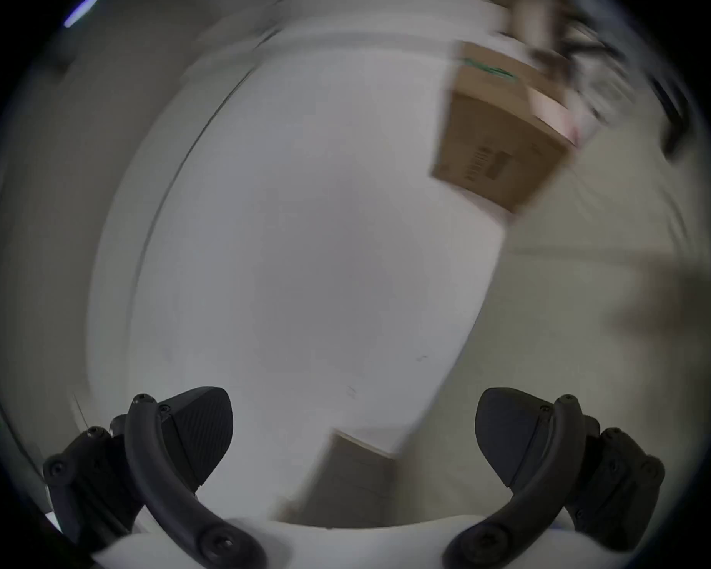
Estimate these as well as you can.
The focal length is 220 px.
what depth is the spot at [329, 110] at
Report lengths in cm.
Close to 121.8 cm.

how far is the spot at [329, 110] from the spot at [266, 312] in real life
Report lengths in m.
About 1.426 m.

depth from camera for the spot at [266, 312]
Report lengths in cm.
Depth: 116.9 cm.

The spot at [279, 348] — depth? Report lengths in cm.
It's 114.3 cm away.

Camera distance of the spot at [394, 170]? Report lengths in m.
Close to 1.115 m.

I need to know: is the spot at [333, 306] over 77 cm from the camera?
Yep.

